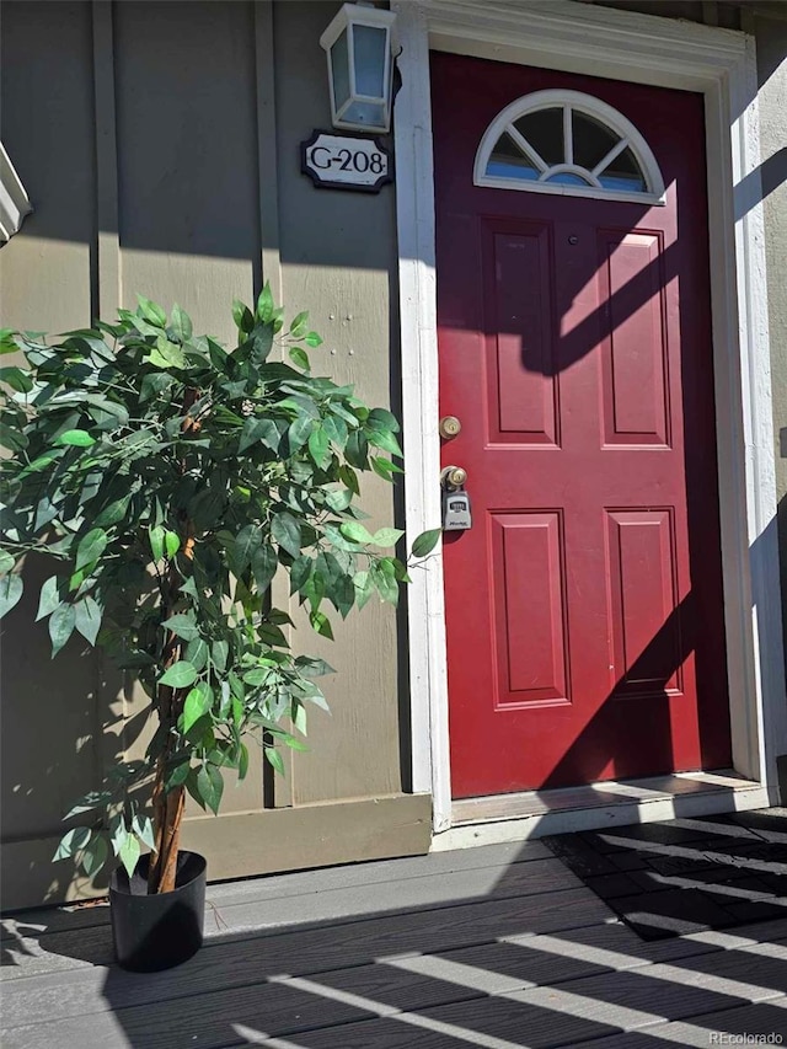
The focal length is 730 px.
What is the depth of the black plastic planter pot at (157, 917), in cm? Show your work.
Edge pixels: (148, 854), (148, 973)
True size: about 23.2 cm
Apparent size = 973 - 854 = 119 px
Depth = focal length * true size / apparent size = 730 * 23.2 / 119 = 142.3 cm
